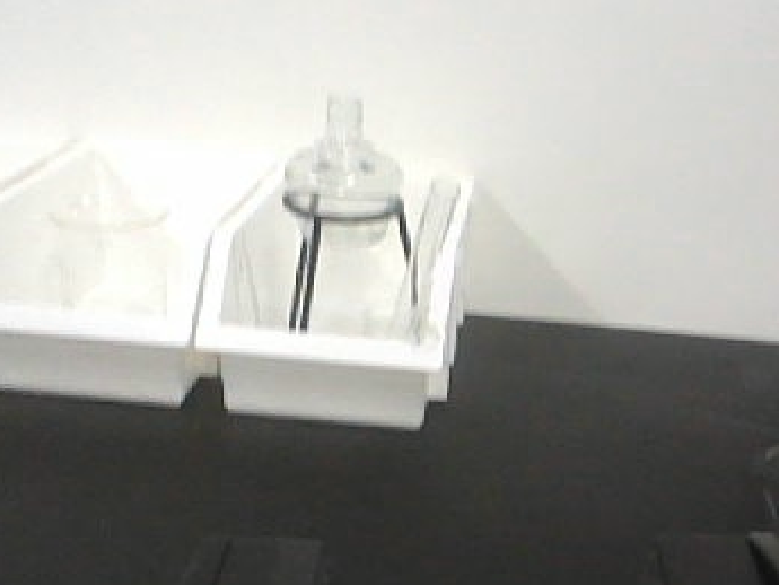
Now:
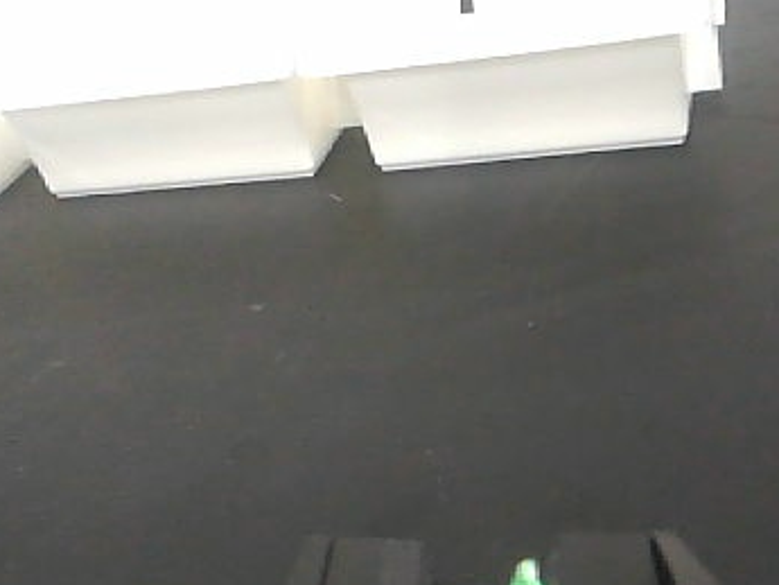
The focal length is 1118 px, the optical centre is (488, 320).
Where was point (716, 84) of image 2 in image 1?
[443, 398]
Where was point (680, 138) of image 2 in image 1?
[417, 428]
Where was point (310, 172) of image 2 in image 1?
[177, 405]
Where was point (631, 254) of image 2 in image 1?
[378, 493]
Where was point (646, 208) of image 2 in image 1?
[390, 467]
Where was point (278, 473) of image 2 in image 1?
out of view
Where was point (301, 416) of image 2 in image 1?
[176, 559]
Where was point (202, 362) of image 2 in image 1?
[109, 519]
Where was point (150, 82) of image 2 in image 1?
[90, 333]
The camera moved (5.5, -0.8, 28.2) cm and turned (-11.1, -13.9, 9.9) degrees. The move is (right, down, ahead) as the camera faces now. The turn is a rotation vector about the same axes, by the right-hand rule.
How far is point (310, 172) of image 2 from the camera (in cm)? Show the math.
Match in image 1: (177, 405)
Lens distortion: small
Without the rotation = (177, 405) rotated by (11.1, 13.9, -9.9) degrees = (455, 216)
Disparity in x = 455 − 310 = 145 px
Pixels from centre = 455 − 488 = -33 px
Depth = (focal length × move right − pixels from centre × move ahead) / disparity = (1118 × 5.5 − (-33) × 28.2) / 145 = (6149 − (-930.6)) / 145 = 7079.6 / 145 = 48.8 cm
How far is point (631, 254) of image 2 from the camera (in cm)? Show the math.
Match in image 1: (378, 493)
Lens distortion: small
Without the rotation = (378, 493) rotated by (11.1, 13.9, -9.9) degrees = (663, 268)
Disparity in x = 663 − 631 = 32 px
Pixels from centre = 663 − 488 = 175 px
Depth = (focal length × move right − pixels from centre × move ahead) / disparity = (1118 × 5.5 − 175 × 28.2) / 32 = (6149 − 4935) / 32 = 1214 / 32 = 37.9 cm
